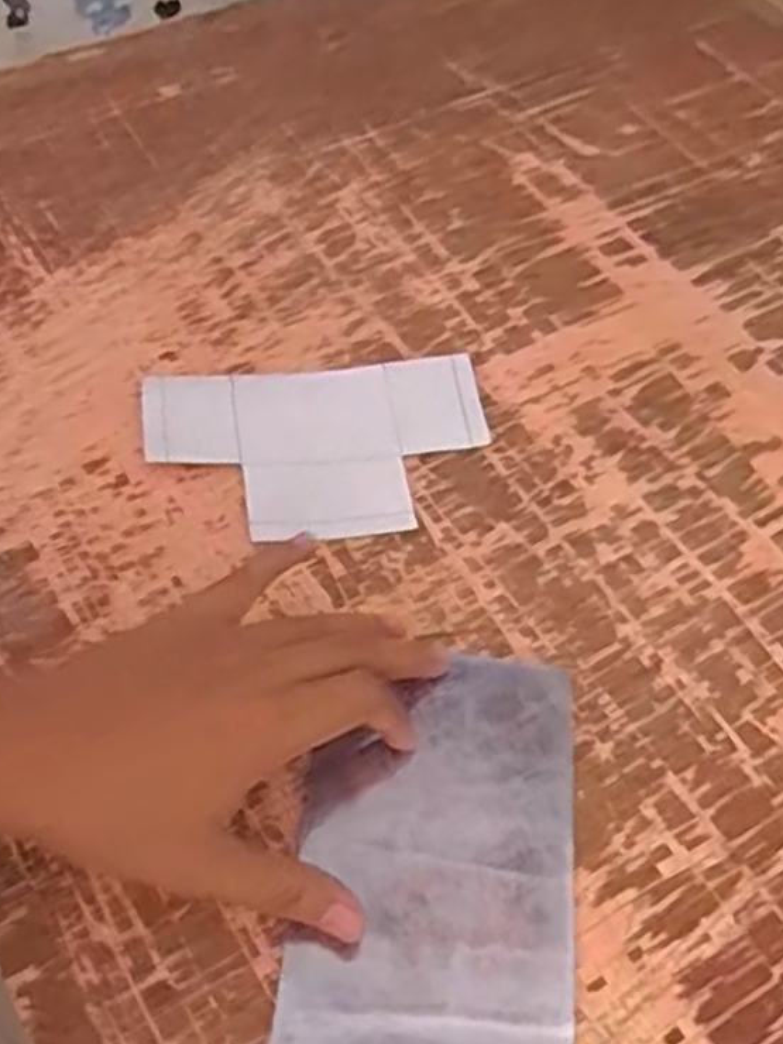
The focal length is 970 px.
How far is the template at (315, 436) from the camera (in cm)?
47.6
